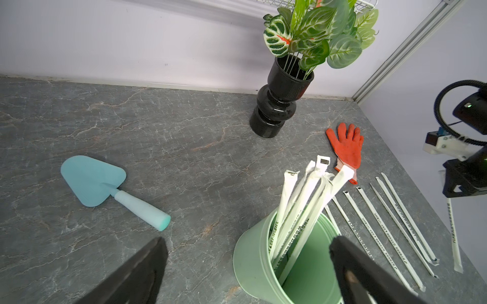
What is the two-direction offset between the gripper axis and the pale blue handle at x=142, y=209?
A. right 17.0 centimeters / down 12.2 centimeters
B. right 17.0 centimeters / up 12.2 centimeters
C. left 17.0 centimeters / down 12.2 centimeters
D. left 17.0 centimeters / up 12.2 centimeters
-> C
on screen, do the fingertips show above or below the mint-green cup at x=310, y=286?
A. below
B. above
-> B
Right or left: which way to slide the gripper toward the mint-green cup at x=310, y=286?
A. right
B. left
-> A
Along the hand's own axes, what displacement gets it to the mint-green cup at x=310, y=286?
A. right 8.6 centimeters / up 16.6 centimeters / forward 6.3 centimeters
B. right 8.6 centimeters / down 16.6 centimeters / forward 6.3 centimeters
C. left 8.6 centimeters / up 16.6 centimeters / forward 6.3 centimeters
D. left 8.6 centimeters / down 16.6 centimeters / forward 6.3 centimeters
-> B
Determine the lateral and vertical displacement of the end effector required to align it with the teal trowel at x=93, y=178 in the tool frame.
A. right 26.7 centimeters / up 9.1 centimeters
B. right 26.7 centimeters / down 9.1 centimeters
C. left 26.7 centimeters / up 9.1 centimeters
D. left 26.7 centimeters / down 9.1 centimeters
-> D
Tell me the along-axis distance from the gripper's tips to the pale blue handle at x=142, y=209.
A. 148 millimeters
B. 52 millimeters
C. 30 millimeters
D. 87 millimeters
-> A
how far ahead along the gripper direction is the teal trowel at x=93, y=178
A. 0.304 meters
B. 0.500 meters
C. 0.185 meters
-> C
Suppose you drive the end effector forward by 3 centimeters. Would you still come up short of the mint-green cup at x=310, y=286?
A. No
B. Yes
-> B
